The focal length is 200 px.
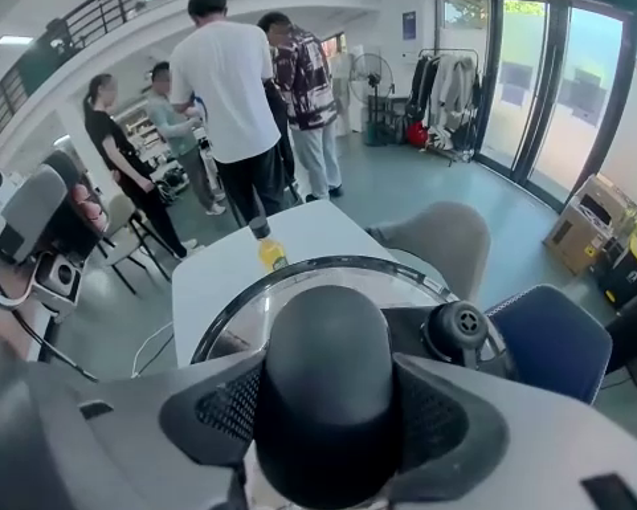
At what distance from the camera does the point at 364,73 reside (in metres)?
3.046

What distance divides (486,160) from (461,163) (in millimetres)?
430

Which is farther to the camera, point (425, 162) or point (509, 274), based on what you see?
point (425, 162)

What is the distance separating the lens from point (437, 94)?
82.35 inches

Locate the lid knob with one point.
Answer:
[329,363]

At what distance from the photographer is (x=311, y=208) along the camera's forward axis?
0.772 metres

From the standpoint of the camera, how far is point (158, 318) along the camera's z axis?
1.453 m

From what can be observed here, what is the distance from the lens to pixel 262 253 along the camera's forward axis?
399 mm

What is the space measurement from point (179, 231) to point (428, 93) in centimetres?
406.6

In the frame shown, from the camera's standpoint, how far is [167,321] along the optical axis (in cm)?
142.5

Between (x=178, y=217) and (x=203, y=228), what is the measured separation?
0.746 m

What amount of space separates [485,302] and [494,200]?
5.055 ft

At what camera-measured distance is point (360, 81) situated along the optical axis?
3218 millimetres

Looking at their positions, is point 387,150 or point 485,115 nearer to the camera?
point 485,115

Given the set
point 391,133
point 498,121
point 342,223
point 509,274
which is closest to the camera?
point 342,223

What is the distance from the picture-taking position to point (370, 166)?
2777 millimetres

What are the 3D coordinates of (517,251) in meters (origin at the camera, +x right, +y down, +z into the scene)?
(1.879, -0.043, 1.413)

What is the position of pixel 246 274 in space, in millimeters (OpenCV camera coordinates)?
(-212, 59, 579)
